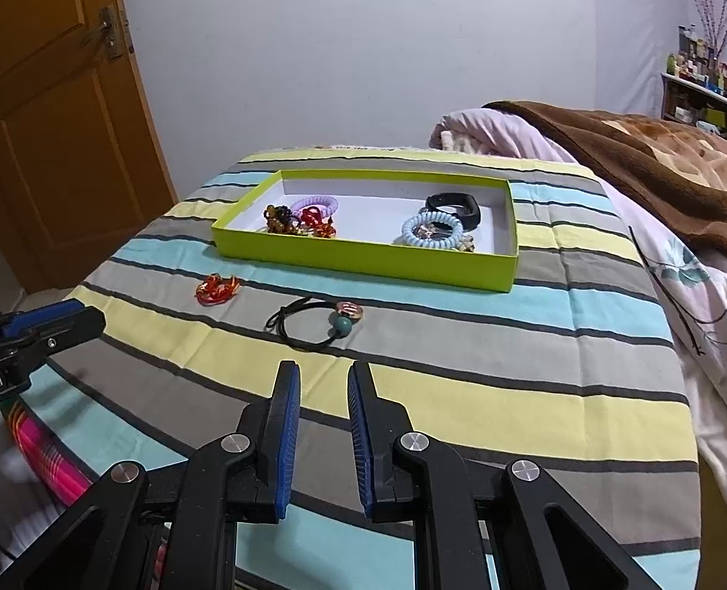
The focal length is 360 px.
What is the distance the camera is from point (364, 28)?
1090mm

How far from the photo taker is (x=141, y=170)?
961 millimetres

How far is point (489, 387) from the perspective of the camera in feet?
0.684

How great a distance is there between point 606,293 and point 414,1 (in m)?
1.359

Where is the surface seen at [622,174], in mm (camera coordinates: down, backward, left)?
(-217, -531, -498)

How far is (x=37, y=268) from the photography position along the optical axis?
3.765 feet

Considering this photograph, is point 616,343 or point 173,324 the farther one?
point 173,324

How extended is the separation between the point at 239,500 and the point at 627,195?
0.688 m

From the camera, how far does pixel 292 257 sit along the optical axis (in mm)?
313

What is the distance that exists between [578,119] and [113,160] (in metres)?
1.331

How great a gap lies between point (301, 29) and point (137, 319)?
1259 mm

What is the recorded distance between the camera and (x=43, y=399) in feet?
0.658

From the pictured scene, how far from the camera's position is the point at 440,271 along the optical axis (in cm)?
27.6

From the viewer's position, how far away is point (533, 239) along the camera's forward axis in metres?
0.323

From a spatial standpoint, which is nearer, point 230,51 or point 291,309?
point 291,309

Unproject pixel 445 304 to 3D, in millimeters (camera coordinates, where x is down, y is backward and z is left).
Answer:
(7, -267, -62)

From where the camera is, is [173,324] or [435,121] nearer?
[173,324]

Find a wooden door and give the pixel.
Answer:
(46, 122)
